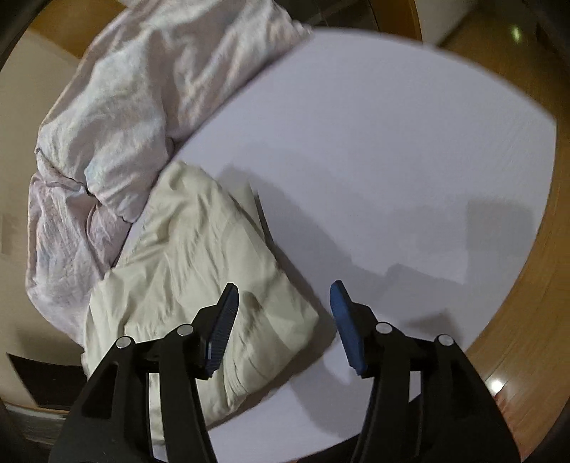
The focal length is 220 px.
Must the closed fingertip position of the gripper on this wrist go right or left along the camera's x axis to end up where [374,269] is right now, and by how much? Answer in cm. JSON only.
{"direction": "right", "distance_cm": 7.4}

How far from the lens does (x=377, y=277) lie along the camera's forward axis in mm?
167

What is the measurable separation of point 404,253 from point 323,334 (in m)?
0.092

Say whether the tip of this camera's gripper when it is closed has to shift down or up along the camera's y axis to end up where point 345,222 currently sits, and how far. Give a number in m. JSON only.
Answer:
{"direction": "up", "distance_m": 0.044}

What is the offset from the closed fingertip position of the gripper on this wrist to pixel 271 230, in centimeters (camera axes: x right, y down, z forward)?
(-1.5, -3.6, 10.6)

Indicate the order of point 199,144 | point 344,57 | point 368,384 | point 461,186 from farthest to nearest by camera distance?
point 199,144 → point 344,57 → point 461,186 → point 368,384

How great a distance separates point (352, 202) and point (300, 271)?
0.082 m

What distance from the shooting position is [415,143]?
0.184 meters

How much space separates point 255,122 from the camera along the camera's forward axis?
30.5cm

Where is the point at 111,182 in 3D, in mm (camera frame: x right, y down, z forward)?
(-355, -99, 341)

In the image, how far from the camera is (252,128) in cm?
30.3

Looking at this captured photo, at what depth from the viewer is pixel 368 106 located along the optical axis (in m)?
0.221

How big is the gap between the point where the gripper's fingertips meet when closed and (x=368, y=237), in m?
0.096

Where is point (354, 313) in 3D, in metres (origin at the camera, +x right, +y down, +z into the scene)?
(0.030, 0.035, 0.086)

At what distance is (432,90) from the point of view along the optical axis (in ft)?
0.600

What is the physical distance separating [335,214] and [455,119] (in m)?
0.182

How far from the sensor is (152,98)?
289 millimetres

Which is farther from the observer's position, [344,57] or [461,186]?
[344,57]

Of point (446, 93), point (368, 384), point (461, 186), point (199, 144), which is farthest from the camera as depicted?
point (199, 144)

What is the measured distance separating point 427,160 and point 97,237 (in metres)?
0.619

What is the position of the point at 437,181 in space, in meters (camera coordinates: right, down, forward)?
(0.142, -0.046, 0.165)

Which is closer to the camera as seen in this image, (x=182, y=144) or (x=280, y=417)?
(x=280, y=417)

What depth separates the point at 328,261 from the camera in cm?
19.6

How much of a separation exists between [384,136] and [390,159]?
3.0 centimetres

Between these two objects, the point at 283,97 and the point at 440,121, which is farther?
the point at 283,97

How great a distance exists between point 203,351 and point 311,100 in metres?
0.307

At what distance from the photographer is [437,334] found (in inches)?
4.87
